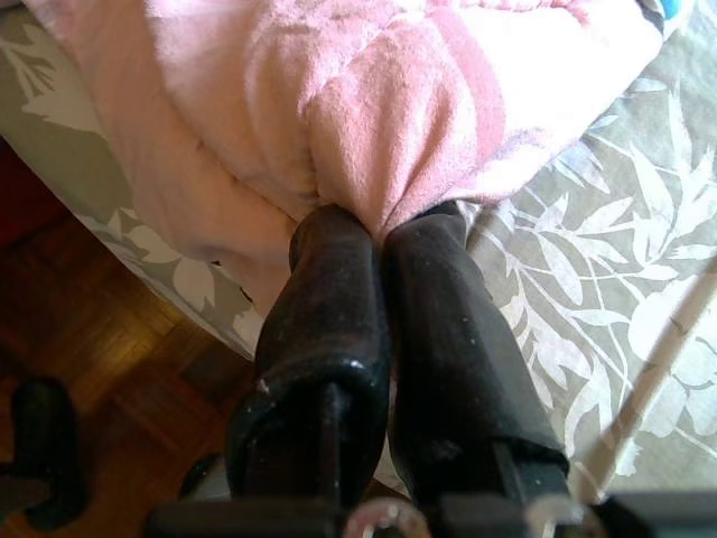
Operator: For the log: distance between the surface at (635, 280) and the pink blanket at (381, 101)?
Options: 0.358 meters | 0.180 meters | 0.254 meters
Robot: 0.254 meters
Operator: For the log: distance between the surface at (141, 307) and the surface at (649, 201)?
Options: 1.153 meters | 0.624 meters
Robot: 0.624 meters
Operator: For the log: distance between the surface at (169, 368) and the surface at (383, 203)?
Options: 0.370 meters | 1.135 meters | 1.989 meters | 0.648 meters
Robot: 0.648 meters
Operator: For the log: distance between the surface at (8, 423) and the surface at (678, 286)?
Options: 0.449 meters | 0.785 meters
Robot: 0.785 meters
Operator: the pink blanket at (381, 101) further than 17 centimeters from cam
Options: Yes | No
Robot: No
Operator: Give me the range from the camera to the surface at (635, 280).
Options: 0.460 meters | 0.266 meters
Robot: 0.266 meters
